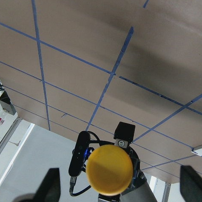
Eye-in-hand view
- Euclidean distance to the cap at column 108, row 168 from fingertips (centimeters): 2.1
